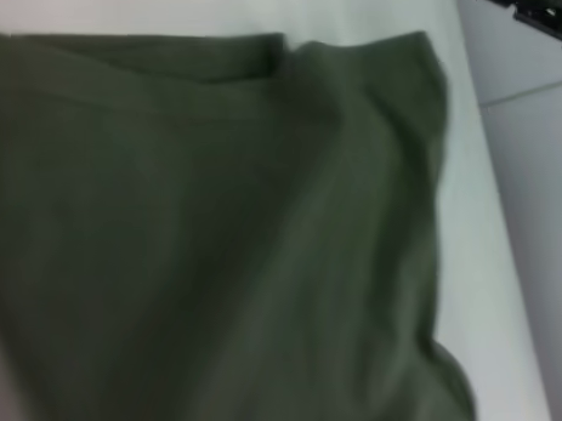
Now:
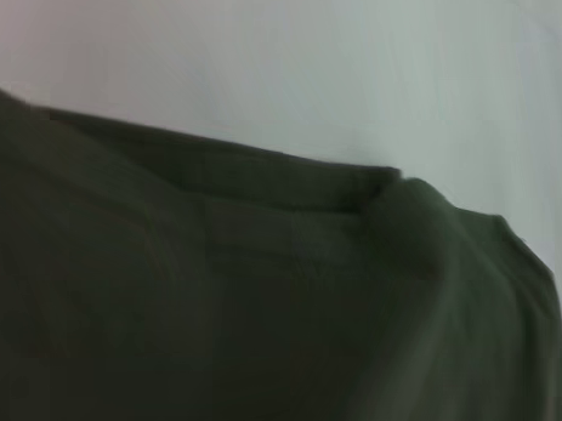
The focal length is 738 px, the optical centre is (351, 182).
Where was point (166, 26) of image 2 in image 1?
out of view
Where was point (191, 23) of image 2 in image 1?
out of view
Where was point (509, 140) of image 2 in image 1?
out of view
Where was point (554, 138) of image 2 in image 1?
out of view
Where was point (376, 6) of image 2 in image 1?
out of view
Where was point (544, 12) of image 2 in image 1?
out of view
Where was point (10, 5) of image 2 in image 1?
out of view
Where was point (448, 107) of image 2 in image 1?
out of view
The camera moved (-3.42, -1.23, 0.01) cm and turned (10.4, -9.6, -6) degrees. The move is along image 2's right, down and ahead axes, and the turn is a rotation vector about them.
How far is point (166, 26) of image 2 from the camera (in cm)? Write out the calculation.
Same point in image 1: out of view, so can't triangulate
Depth by eye ≈ 24.1 cm
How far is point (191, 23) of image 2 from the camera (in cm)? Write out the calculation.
Same point in image 1: out of view, so can't triangulate
Depth by eye ≈ 25.1 cm
